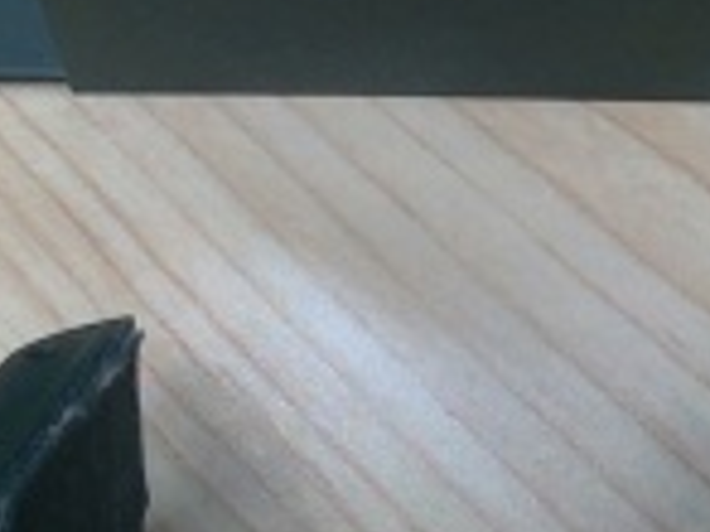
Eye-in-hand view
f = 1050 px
- Give me the range from the camera to pixel (437, 234). [cm] Number only.
= 12.4
- Pixel (393, 60) from pixel (350, 302), distance (cm)? Number only.
= 3.2
- What distance is there between pixel (548, 186) and pixel (379, 21) (cm)? Number only.
= 2.8
